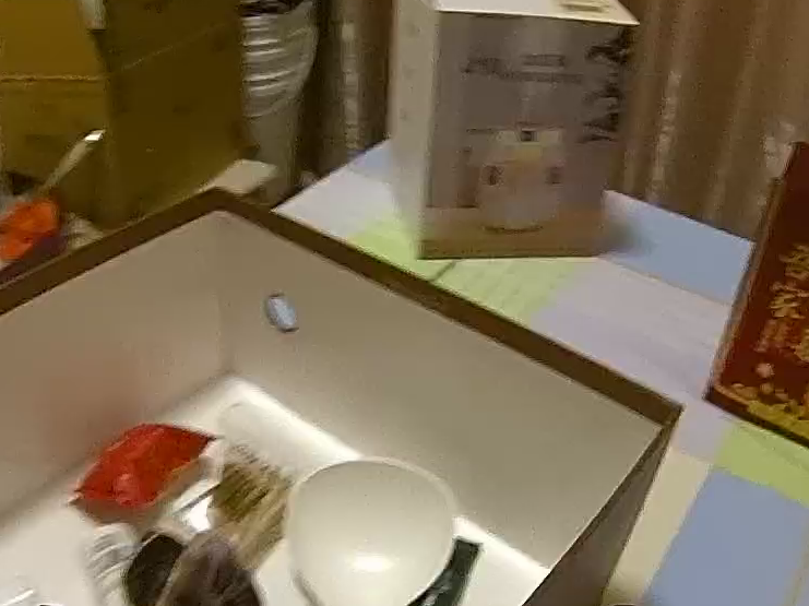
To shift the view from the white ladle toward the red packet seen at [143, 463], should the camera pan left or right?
Left.
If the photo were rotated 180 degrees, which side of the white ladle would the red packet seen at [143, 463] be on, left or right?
Right.
